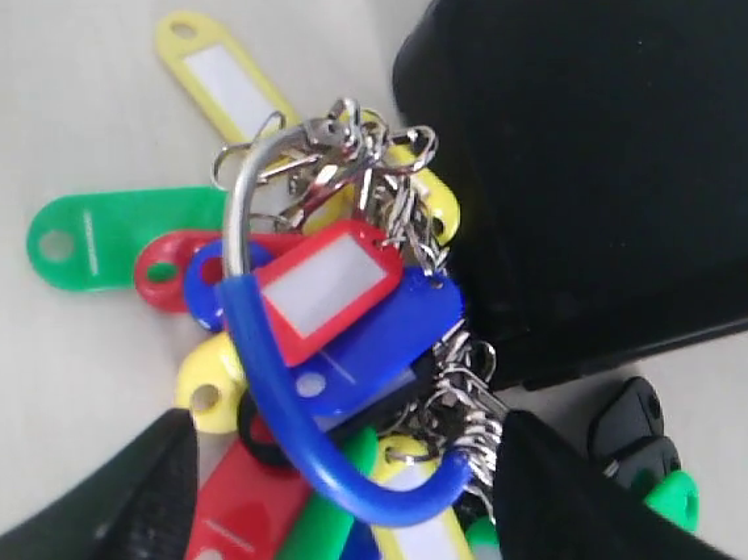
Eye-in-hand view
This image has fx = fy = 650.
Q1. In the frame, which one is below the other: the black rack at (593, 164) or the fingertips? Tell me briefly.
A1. In the frame, the fingertips are below the black rack at (593, 164).

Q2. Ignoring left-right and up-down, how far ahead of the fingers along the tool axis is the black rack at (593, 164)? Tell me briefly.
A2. 3.9 centimetres along the approach axis.

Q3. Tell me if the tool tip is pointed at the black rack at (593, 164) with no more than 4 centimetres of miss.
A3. No

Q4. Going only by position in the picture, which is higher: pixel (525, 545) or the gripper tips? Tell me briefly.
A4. The gripper tips are higher in the picture.

